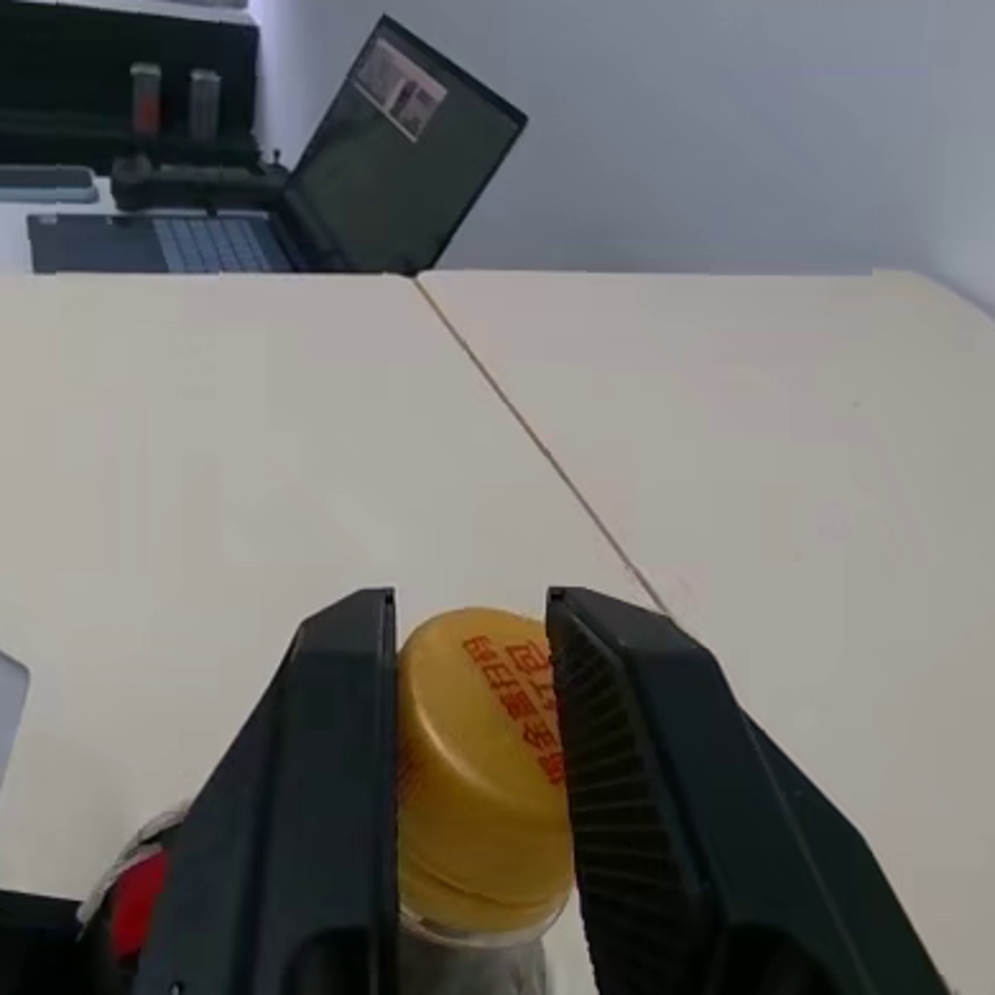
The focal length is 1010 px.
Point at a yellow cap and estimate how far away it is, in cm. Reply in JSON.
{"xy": [480, 753], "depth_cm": 8.8}
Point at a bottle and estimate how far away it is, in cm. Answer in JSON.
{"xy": [488, 871], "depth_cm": 9.0}
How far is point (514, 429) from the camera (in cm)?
46.9
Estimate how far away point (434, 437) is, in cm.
45.4
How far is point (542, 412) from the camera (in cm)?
48.6
